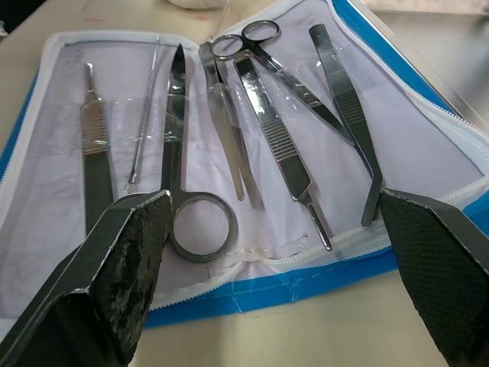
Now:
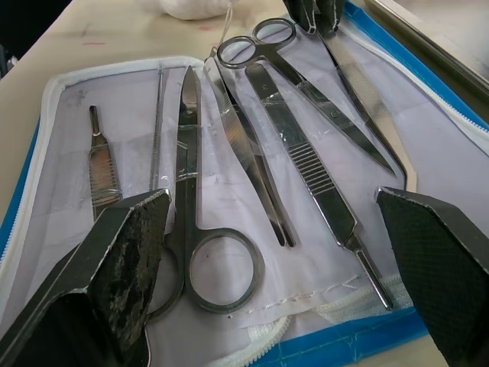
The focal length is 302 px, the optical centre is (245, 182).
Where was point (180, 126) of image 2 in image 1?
[170, 95]
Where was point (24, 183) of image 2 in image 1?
[19, 126]
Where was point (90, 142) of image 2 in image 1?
[84, 97]
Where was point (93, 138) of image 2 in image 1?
[87, 93]
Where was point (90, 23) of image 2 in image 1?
out of view
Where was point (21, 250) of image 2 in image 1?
[14, 184]
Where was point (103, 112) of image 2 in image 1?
[99, 71]
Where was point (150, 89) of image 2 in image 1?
[146, 60]
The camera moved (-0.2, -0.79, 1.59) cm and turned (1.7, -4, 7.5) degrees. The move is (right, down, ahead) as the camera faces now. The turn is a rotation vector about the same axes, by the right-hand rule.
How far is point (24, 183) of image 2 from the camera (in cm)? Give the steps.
Match in image 1: (19, 126)
Lens distortion: small
Corrected for the turn = (19, 126) rotated by (-1.7, 4, -7.5) degrees = (47, 165)
Parallax in x = 47 - 24 = 23 px
Pixels from centre = 47 - 245 = -198 px
Depth = (focal length · move right - pixels from centre · move ahead) / parallax = (302 · (-0.2) - (-198) · 1.59) / 23 = (-60.4 - (-314.82)) / 23 = 254.42 / 23 = 11.1 cm
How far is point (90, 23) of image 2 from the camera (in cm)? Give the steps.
Match in image 1: out of view, so can't triangulate
Estimated depth ≈ 23.6 cm
